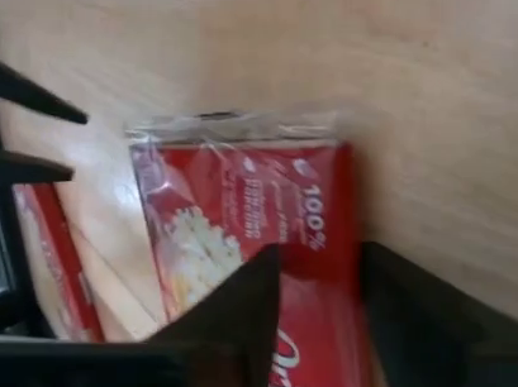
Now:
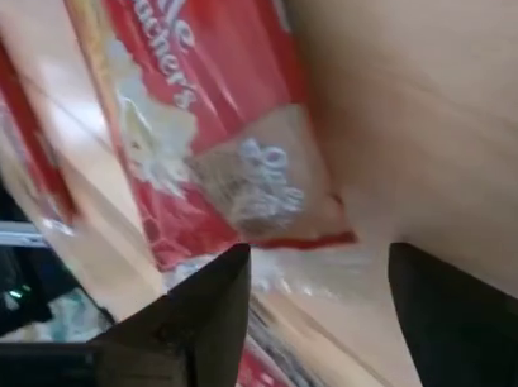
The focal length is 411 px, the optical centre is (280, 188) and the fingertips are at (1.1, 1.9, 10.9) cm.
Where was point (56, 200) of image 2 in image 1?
[88, 335]
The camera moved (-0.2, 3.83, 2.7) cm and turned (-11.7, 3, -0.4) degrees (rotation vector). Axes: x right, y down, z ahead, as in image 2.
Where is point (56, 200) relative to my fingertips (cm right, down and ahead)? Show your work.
In image 1: (88, 335)
Lens distortion: small
Corrected for the turn = (88, 335) rotated by (11.7, -3, 0.4) degrees = (71, 247)
Shift in y = 247 − 200 = 47 px
Pixels from centre = 247 − 188 = 59 px
Depth = (focal length × move down − pixels from centre × move ahead) / shift = (411 × 3.83 − 59 × 2.7) / 47 = (1574.13 − 159.3) / 47 = 1414.83 / 47 = 30.1 cm
Right of the camera ≈ -16.6 cm
Down from the camera ≈ 0.9 cm
From the fingertips = (right, down, depth) − fingertips = (-16.6, 0.9, 30.1) − (1.1, 1.9, 10.9) = (-17.7, -1.0, 19.2) cm
Between the fingers? no
